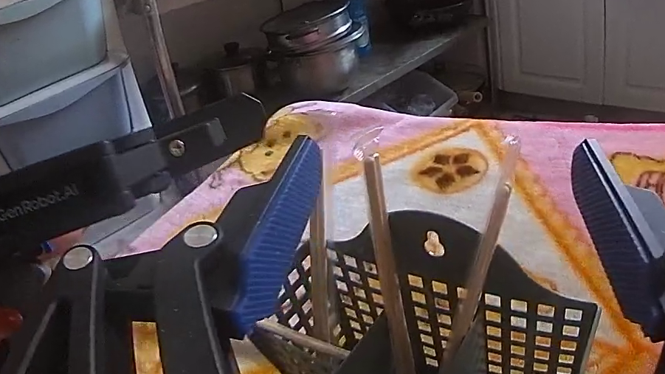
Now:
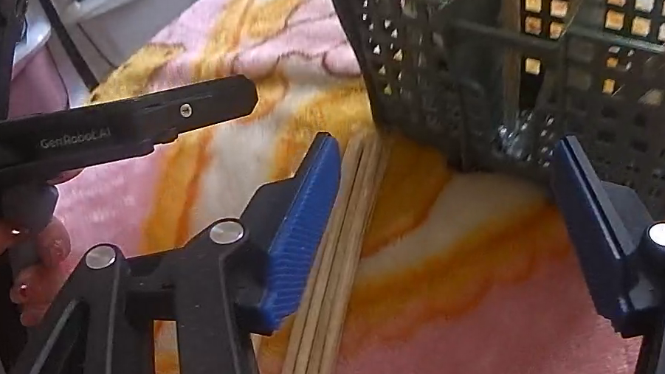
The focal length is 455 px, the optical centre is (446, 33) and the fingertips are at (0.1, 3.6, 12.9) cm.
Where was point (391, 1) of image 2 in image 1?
[301, 351]
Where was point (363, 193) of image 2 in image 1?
out of view
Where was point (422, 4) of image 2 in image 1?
[326, 356]
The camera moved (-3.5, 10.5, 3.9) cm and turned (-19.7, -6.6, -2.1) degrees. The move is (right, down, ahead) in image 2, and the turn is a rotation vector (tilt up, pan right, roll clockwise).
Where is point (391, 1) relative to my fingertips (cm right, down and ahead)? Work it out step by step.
Match in image 1: (301, 351)
Lens distortion: too large to triangulate
Depth ≈ 19.6 cm
Right of the camera = (x - centre x) · depth / focal length = (391 - 446) · 19.6 / 455 = -2.4 cm
Down from the camera = (y - centre y) · depth / focal length = (1 - 33) · 19.6 / 455 = -1.4 cm
From the fingertips = (right, down, depth) - fingertips = (-2.4, -1.4, 19.6) - (0.1, 3.6, 12.9) = (-2.5, -5.0, 6.7) cm
If I closed now, would that point be between the fingertips? no
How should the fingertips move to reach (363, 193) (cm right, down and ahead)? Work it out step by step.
Match in image 1: out of view, so can't triangulate
Depth ≈ 22.8 cm
Right of the camera ≈ -4.4 cm
Down from the camera ≈ 8.5 cm
From the fingertips = (right, down, depth) - fingertips = (-4.4, 8.5, 22.8) - (0.1, 3.6, 12.9) = (-4.5, 4.9, 9.9) cm
If I closed now, would that point be between the fingertips? no
